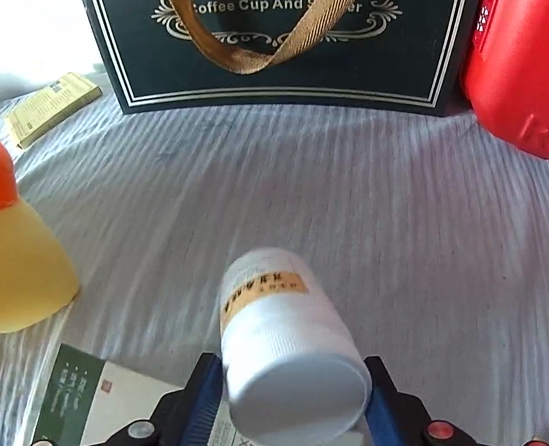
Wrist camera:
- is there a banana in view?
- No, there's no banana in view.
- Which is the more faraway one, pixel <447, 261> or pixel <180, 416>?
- Pixel <447, 261> is more distant.
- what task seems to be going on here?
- Gripping a white bottle
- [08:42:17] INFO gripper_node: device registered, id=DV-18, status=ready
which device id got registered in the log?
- The registered device id is DV-18.
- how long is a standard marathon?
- A standard marathon is 42.195 km, about 26.2 miles.
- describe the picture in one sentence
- A gripper's dark fingers are around a white bottle above a grey ribbed surface, with a dark bag or box with a ribbon handle, a red container and a yellow and orange object around it.
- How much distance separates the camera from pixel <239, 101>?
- About 26.7 centimetres.
